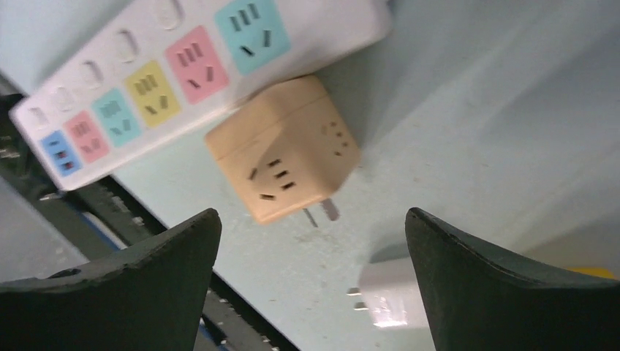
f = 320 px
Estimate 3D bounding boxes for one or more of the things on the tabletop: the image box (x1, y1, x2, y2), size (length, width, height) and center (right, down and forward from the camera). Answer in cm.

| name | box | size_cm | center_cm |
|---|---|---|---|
| beige outlet adapter | [205, 76, 360, 224] | [5.6, 5.2, 5.7] | [-0.9, -1.8, 17.5] |

